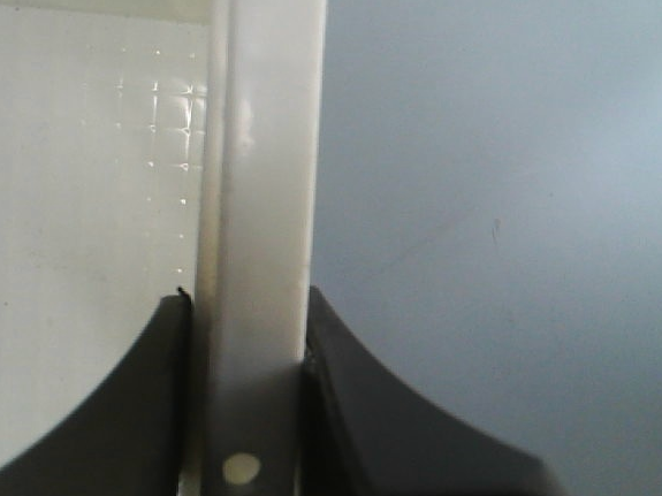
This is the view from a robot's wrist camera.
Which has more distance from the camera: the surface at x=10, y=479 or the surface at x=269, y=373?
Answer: That would be the surface at x=269, y=373.
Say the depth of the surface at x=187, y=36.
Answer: Maybe 30 centimeters.
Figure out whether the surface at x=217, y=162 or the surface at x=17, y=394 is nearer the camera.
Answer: The surface at x=217, y=162 is closer to the camera.
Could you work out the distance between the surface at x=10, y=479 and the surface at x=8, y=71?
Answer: Somewhere around 28 centimeters.
